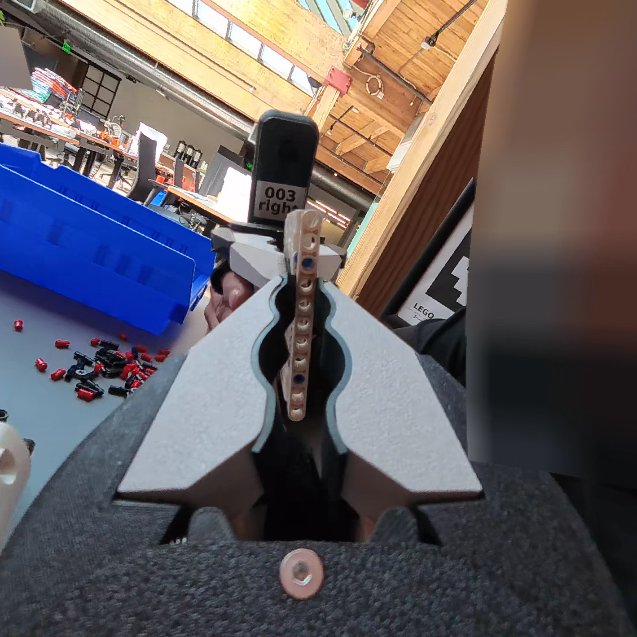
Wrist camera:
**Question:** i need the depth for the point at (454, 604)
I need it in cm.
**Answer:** Approximately 5 cm.

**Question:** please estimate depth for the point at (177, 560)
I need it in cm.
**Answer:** I'd say 5 cm.

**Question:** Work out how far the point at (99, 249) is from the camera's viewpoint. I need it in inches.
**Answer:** That's 15 in.

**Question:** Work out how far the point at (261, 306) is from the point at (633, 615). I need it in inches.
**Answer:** Approximately 14 in.

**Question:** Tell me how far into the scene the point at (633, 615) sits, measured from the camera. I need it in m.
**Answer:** I'd say 0.25 m.

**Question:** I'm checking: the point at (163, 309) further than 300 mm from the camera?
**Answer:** Yes.

